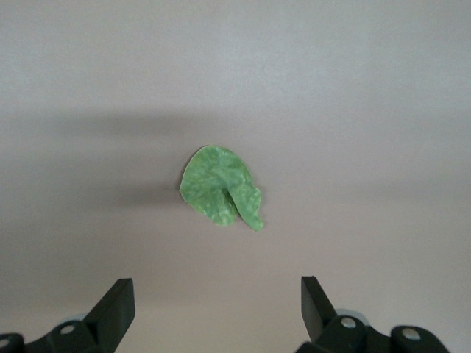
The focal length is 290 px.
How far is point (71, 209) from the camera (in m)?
0.397
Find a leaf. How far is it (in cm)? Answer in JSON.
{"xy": [216, 187], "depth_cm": 39.9}
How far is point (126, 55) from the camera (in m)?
0.344
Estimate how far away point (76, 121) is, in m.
0.363
